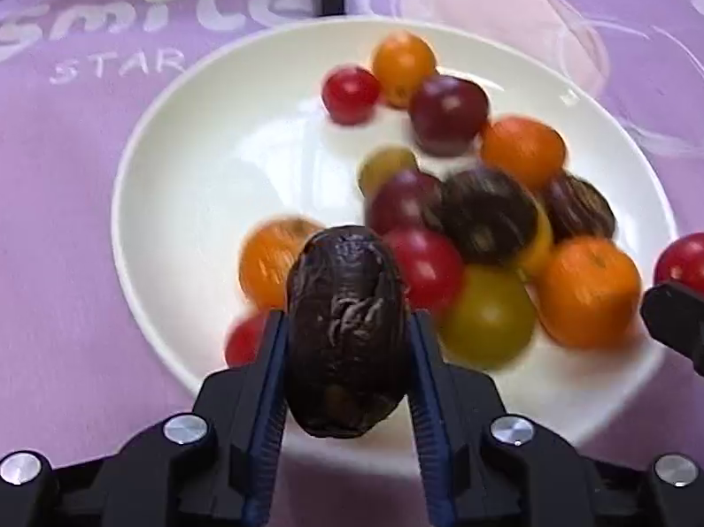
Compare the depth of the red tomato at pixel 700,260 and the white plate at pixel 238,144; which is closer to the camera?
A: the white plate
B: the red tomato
B
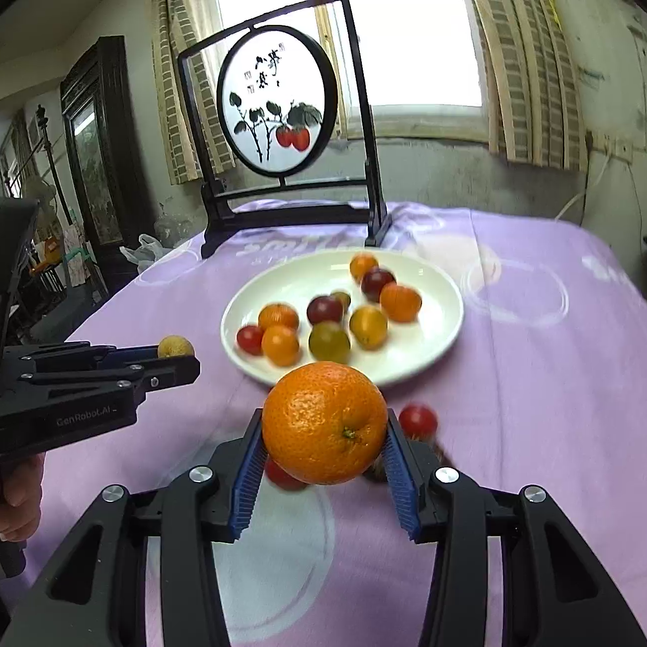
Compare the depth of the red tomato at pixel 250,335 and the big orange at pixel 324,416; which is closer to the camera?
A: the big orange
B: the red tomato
A
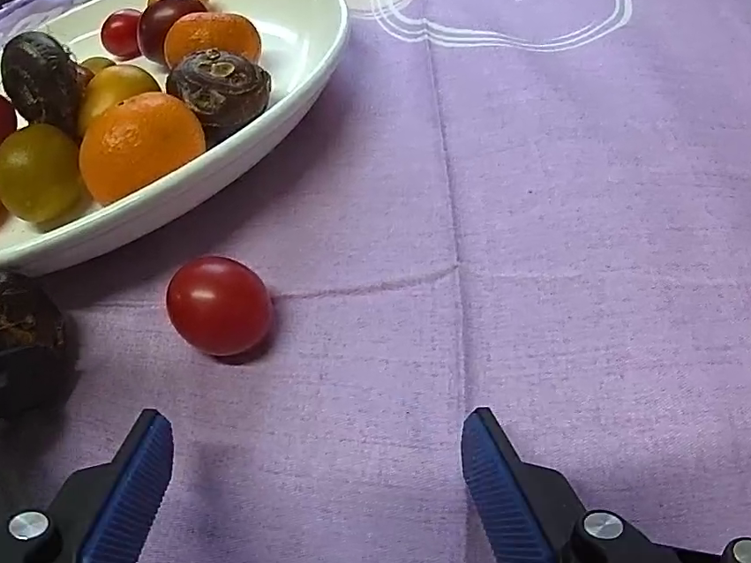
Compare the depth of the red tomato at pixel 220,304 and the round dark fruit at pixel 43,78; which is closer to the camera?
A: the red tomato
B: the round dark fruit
A
